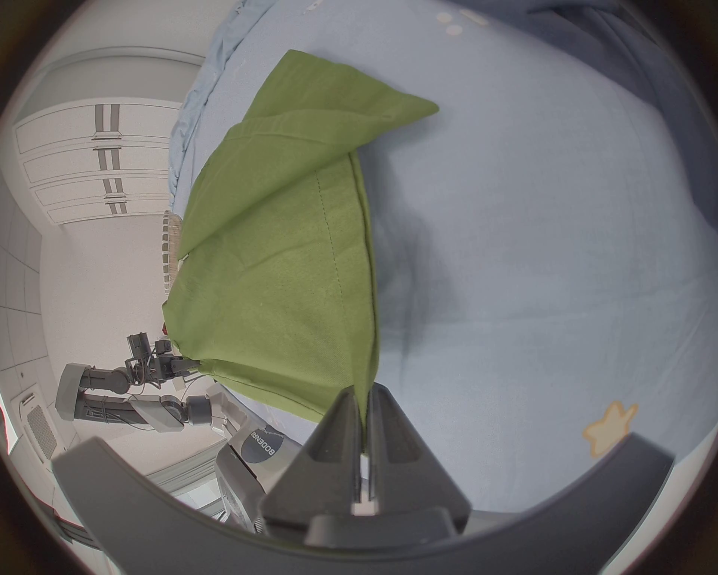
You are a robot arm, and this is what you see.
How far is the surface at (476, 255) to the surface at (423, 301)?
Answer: About 33 mm, straight-line.
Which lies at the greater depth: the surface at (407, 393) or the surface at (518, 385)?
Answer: The surface at (407, 393).
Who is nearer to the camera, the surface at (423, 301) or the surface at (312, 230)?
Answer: The nearer one is the surface at (423, 301).
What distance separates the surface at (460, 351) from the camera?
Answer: That's 84 mm.
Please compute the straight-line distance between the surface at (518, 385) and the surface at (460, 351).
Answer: Close to 34 mm.
